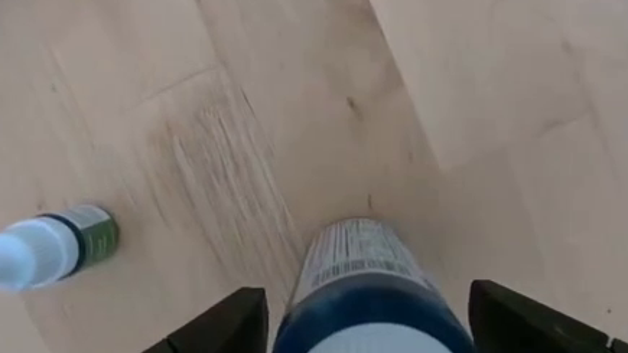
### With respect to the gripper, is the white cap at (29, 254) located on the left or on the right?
Confirmed: left.

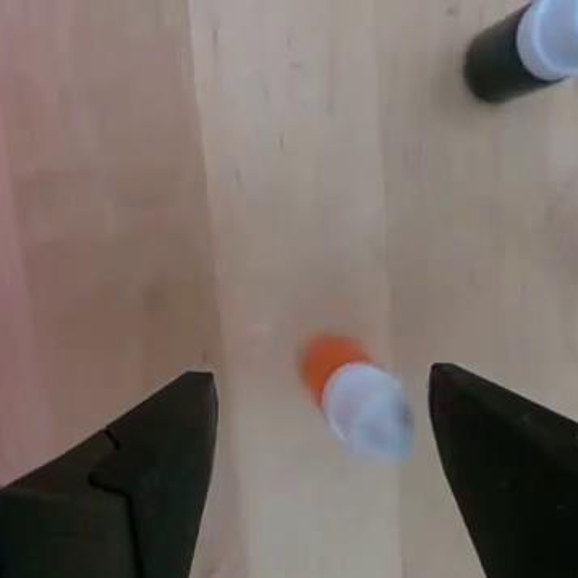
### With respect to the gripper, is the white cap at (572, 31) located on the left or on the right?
Confirmed: right.

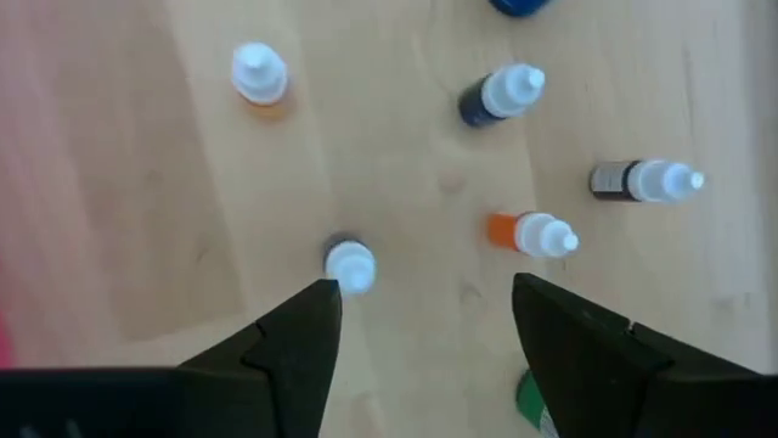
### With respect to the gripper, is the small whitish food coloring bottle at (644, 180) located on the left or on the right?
Confirmed: right.

